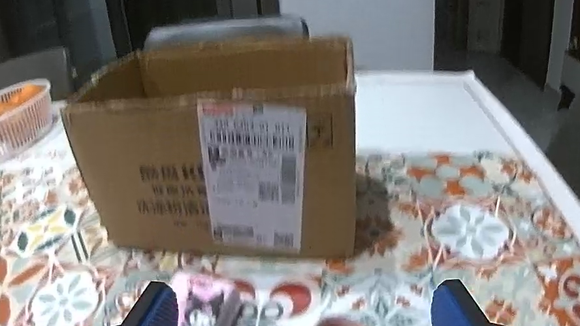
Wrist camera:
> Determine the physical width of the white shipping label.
2.8 in
